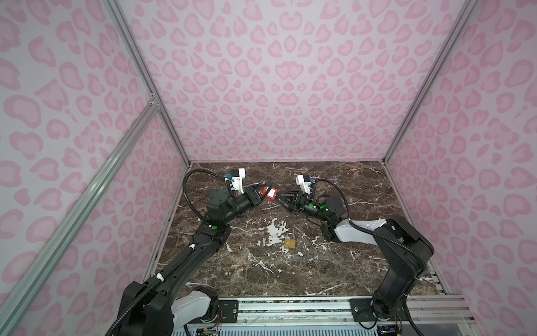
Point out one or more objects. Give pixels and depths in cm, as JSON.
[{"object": "brass padlock", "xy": [291, 244], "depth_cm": 89.6}]
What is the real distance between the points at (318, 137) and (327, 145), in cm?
8.0
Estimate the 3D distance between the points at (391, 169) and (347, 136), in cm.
35.7
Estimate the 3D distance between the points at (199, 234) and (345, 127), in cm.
88.9
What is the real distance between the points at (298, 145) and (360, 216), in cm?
49.7
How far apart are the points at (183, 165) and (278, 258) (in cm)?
79.8
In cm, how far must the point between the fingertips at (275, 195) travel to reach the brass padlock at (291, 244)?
27.4
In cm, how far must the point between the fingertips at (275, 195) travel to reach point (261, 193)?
6.2
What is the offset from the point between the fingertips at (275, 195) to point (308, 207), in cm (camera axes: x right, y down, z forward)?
11.4, 3.9, -2.5
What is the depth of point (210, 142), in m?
1.158
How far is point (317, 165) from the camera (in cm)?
121.3
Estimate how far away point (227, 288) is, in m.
0.802
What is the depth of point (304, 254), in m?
0.885
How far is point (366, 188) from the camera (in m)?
1.102
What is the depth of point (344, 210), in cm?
66.3
